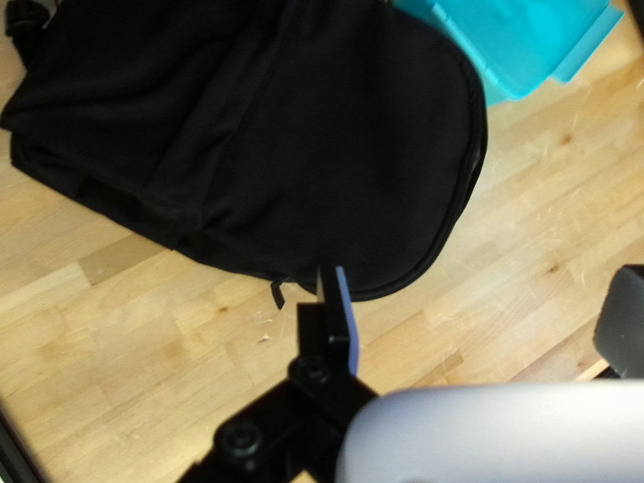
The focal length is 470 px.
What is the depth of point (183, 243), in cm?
44.4
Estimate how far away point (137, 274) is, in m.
0.46
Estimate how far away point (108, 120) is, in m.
0.36
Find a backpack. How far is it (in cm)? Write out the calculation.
Pixel: (261, 126)
Opposite edges: (10, 150), (485, 150)
Size in the image = 485 - 10 = 475 px
Real size ≈ 41.7 cm
Distance from the camera = focal length * real size / size in the image = 470 * 41.7 / 475 = 41.3 cm
